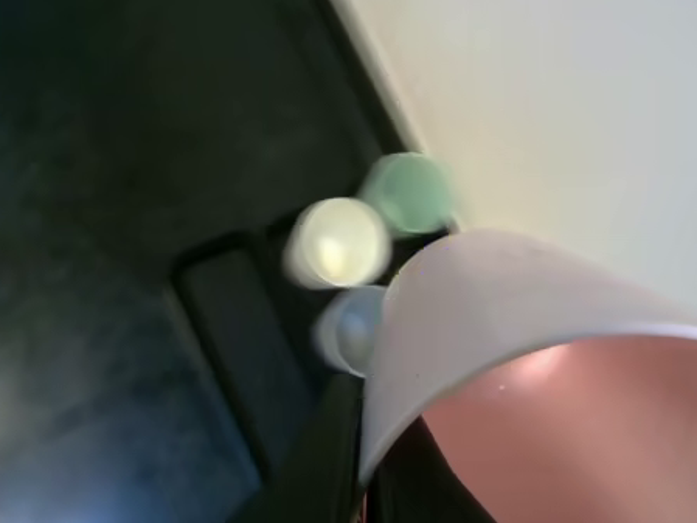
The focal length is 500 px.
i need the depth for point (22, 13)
About 0.425 m.
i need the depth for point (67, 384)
About 0.384 m.
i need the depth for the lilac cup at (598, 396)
About 0.123 m.
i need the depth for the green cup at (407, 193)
About 0.446 m.
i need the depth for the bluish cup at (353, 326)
About 0.391 m.
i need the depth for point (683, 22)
About 0.292 m.
